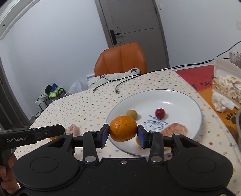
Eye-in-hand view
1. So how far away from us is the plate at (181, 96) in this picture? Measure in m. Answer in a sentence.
From the lens, the plate at (181, 96) is about 0.255 m away.
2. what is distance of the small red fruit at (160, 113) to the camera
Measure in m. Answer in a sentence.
Looking through the camera, the small red fruit at (160, 113) is about 0.243 m away.
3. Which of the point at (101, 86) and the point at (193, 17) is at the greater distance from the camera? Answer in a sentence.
Seen from the camera, of the point at (101, 86) and the point at (193, 17) the further one is the point at (193, 17).
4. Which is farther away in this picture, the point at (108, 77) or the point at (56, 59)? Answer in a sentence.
From the camera's viewpoint, the farther of the point at (108, 77) and the point at (56, 59) is the point at (56, 59).
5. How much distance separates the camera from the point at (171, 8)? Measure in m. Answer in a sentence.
The photo places the point at (171, 8) at a depth of 0.906 m.
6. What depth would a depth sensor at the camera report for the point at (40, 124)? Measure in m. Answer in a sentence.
The distance between the camera and the point at (40, 124) comes out to 0.393 m.
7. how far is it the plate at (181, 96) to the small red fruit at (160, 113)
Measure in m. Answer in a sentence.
The plate at (181, 96) and the small red fruit at (160, 113) sit about 0.073 m from each other.
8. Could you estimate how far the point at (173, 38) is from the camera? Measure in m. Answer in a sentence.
The scene depth at the point at (173, 38) is 1.213 m.
